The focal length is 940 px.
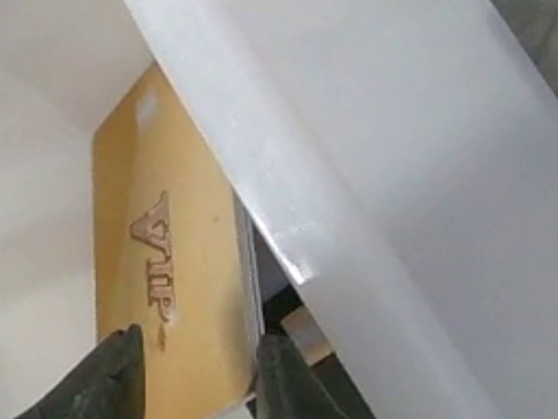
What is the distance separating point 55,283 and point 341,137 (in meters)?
0.098

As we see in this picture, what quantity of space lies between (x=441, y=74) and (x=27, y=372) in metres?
0.101

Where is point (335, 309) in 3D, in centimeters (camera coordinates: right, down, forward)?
(0.6, 1.1, 10.0)

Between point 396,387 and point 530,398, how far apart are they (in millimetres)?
17

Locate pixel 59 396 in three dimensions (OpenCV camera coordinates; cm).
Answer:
(-2.6, 2.2, 11.1)

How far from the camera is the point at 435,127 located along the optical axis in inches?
4.75

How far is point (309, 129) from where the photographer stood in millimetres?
101

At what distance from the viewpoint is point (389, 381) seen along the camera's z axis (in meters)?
0.099

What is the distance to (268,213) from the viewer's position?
101mm

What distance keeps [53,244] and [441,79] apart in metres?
0.091

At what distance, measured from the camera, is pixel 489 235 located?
0.116 m

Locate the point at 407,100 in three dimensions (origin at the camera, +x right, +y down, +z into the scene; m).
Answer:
(0.016, -0.013, 0.119)

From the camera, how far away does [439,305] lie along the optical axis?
0.102 meters

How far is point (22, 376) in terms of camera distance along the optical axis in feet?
0.592

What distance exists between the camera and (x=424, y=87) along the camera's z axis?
12.4 cm

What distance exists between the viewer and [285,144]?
9.9 centimetres
